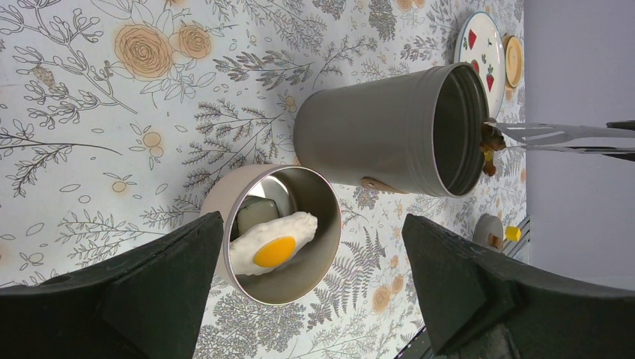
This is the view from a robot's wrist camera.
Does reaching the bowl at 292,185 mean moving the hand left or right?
Left.
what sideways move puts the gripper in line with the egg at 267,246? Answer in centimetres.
Left by 4.1 cm.
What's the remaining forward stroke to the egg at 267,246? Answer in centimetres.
5.0 cm.
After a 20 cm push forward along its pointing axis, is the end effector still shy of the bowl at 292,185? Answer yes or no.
No.
